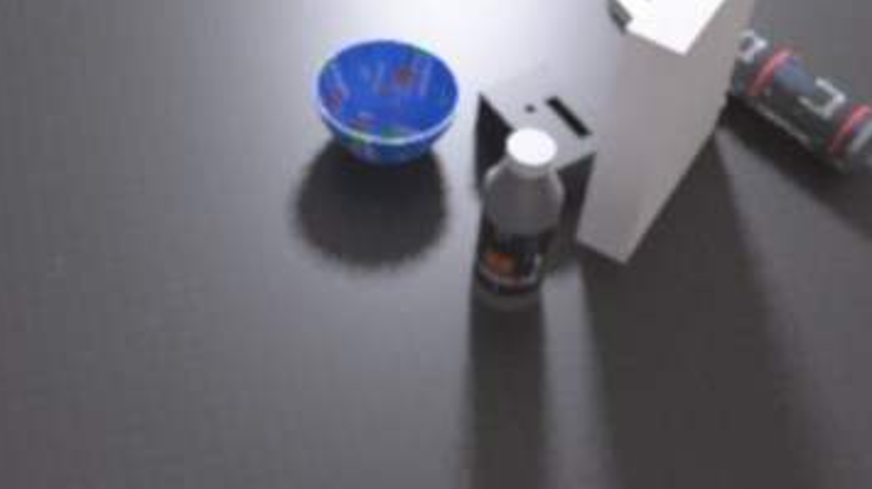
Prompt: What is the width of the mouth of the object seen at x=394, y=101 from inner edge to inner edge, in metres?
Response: 0.107 meters.

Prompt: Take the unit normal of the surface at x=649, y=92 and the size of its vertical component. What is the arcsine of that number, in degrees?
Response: 0 deg.

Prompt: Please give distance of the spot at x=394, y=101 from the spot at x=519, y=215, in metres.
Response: 0.227 meters.

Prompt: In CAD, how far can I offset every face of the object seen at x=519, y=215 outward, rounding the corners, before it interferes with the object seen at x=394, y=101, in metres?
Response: 0.081 meters.

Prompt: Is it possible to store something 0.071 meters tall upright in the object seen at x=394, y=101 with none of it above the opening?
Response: No.

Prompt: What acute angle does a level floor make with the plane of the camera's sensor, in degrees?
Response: 39 deg.

